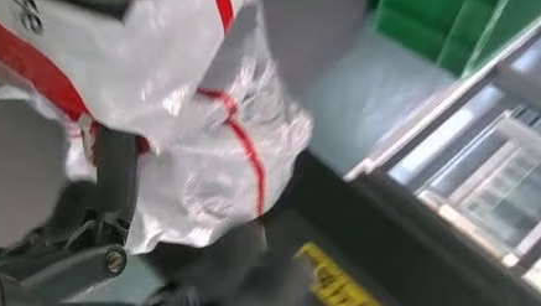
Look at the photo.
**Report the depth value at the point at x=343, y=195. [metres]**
0.379

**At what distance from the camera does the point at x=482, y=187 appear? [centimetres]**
286.1

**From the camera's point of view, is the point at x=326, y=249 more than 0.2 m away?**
Yes

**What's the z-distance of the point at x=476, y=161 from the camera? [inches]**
115.8

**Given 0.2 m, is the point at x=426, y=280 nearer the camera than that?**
No

